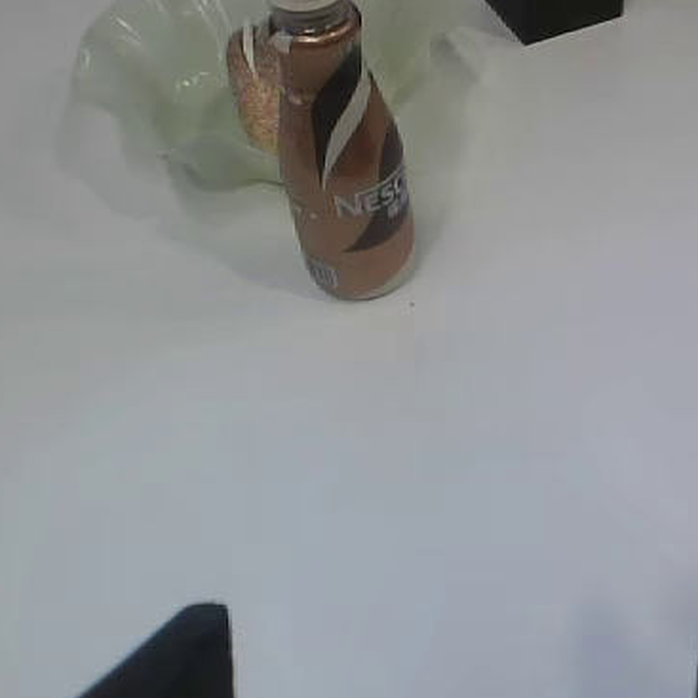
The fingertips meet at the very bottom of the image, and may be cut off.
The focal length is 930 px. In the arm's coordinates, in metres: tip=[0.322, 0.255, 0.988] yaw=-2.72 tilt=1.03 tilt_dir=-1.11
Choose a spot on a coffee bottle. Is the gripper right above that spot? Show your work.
Coffee bottle: pixel (341, 147)
Where the gripper would land: below the picture
Gap right in the picture ≈ -0.058 m
Gap up in the picture ≈ 0.291 m
Picture right, in the arm's axes = (cos(yaw), sin(yaw)) = (cos(-2.72), sin(-2.72)) = (-0.912, -0.409)
Picture up, in the arm's axes = (-sin(yaw), cos(yaw)) = (0.409, -0.912)
Move = gap right × picture right + gap up × picture up = -0.058 × (-0.912, -0.409) + 0.291 × (0.409, -0.912) = (0.172, -0.242) m
Goal = tip + move = (0.322, 0.255) + (0.172, -0.242) = (0.494, 0.013) m
Length of the move = √(0.172² + (-0.242)²) = 0.297 m
Lined up (within 0.02 m)? 0.297 ≥ 0.02, so no
